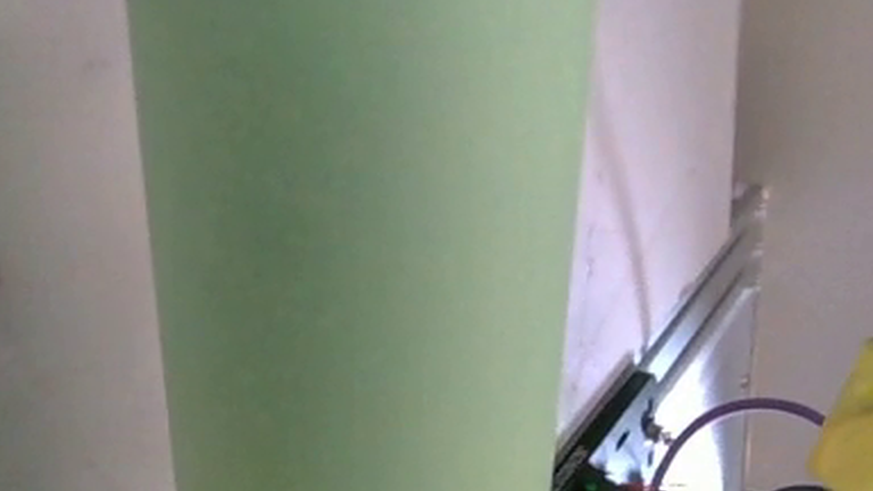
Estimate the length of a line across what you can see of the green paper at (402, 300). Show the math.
Real span ≈ 2.4 cm
Opposite edges: (158, 300), (564, 300)
Span in pixels = 564 - 158 = 406 px
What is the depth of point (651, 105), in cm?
40.7
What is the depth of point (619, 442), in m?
0.441
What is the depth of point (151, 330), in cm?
19.9
